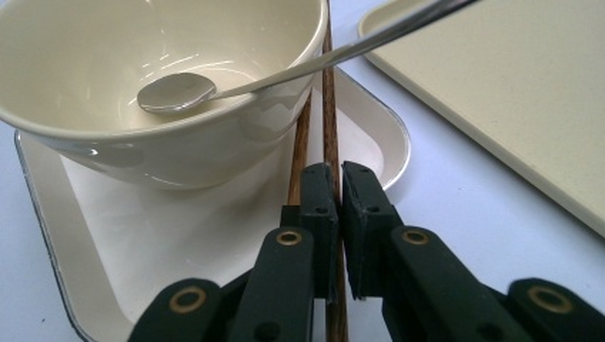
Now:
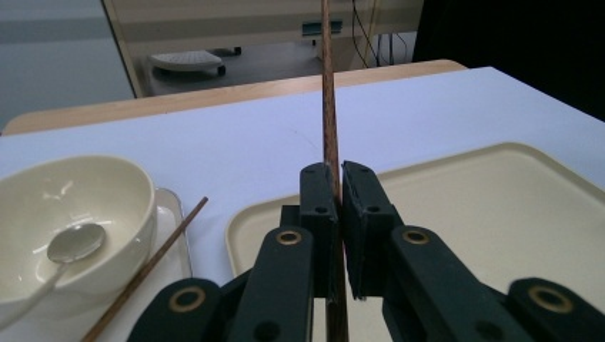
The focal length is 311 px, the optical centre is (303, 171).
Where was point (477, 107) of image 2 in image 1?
out of view
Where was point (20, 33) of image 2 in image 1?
out of view
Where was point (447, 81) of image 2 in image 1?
out of view
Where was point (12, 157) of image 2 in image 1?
out of view
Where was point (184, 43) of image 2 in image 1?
out of view
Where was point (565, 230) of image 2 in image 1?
out of view
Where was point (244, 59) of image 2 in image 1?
out of view
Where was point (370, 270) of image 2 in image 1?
on the gripper
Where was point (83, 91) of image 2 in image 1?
out of view
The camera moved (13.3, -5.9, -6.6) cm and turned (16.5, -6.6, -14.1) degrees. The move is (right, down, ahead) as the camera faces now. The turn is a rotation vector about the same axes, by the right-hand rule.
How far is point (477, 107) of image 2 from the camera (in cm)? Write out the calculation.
Same point in image 1: out of view, so can't triangulate
Depth ≈ 46.8 cm
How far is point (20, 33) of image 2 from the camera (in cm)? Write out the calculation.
Same point in image 1: out of view, so can't triangulate
Depth ≈ 105.5 cm
